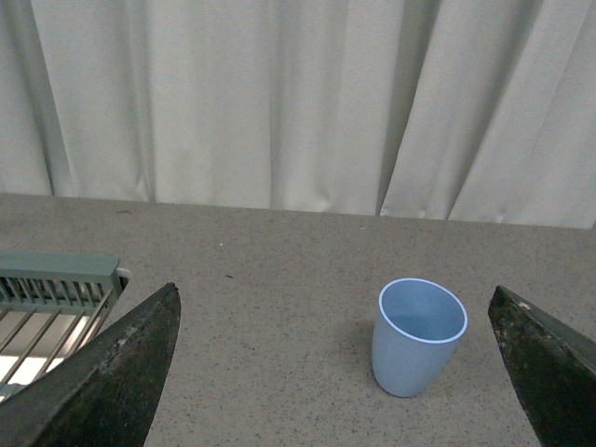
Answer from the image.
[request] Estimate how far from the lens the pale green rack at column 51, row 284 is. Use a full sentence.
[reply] The estimated depth of the pale green rack at column 51, row 284 from the camera is 19.6 inches.
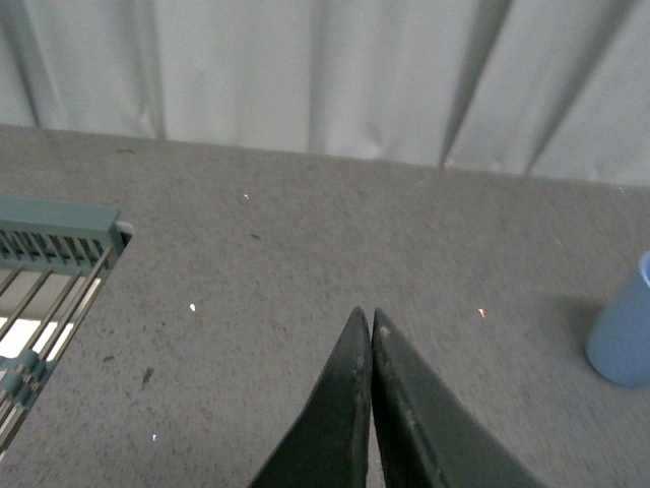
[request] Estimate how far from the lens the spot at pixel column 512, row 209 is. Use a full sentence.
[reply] The estimated depth of the spot at pixel column 512, row 209 from the camera is 20.6 inches.
